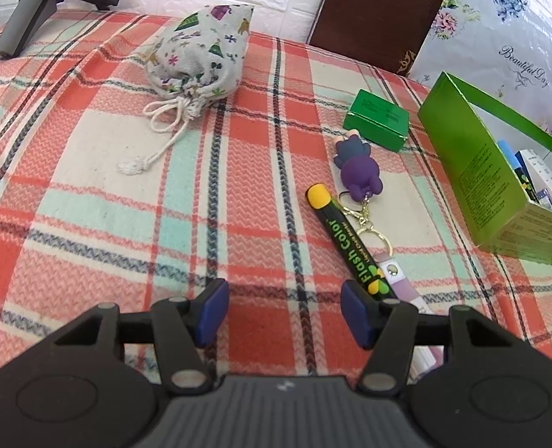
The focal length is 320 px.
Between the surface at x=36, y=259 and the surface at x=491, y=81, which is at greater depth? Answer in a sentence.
The surface at x=491, y=81 lies farther out.
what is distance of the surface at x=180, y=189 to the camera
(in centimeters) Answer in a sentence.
It's about 19.3 cm away.
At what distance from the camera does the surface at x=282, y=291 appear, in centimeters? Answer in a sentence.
The surface at x=282, y=291 sits about 17.1 cm away.
